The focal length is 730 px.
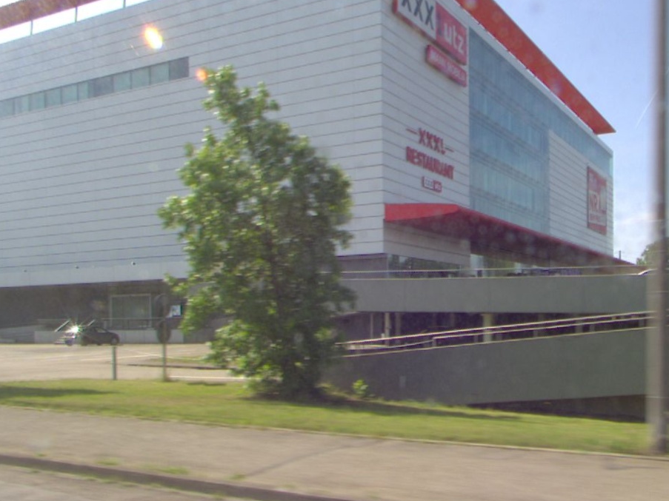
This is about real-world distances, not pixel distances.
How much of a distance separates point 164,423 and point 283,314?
18.0 feet

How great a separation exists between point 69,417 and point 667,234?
8.88 m

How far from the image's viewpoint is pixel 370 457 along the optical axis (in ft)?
24.4

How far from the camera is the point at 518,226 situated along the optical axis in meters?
58.2

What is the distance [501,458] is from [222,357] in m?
8.80

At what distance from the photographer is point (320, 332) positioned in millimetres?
16918

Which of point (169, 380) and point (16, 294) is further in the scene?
point (16, 294)

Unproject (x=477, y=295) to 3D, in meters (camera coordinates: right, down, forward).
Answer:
(5.49, 1.65, 27.41)

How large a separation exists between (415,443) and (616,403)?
822 cm

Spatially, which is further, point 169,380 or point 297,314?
point 169,380

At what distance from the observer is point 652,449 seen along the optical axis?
7207mm

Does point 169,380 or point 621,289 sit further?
point 621,289

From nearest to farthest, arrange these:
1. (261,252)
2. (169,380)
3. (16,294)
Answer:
1. (261,252)
2. (169,380)
3. (16,294)

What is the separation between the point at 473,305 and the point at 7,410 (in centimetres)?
1860

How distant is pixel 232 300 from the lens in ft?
46.6

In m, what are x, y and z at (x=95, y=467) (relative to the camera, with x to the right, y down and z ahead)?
(-2.54, 2.23, 7.85)

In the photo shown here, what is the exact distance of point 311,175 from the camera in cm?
1569

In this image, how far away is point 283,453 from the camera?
7962 millimetres

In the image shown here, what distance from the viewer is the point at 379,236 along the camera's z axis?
51.2 metres

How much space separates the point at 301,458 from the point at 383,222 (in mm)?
43992

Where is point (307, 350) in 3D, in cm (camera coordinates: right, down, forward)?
(-57, 204, 1542)

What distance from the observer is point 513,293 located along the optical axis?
87.3 ft

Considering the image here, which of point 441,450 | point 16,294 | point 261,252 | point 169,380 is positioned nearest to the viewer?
point 441,450
